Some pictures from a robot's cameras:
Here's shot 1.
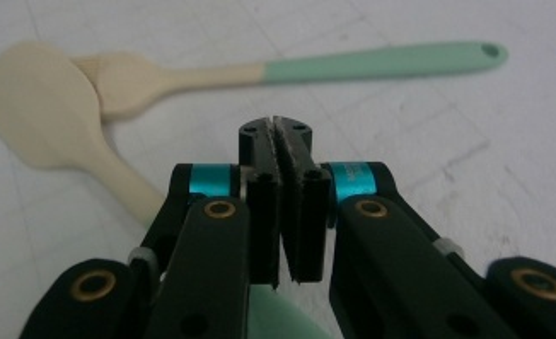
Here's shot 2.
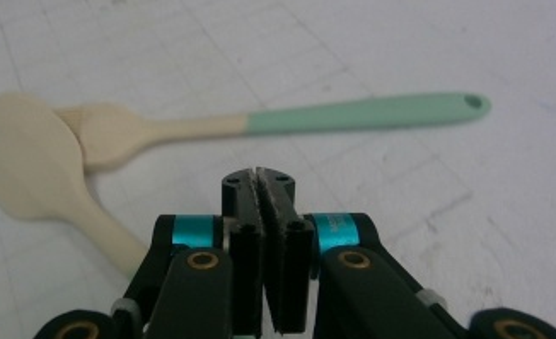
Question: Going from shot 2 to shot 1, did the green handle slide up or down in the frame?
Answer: Up

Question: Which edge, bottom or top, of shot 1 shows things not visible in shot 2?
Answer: Bottom

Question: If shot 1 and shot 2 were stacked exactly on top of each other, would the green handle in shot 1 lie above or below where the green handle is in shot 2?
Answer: Above

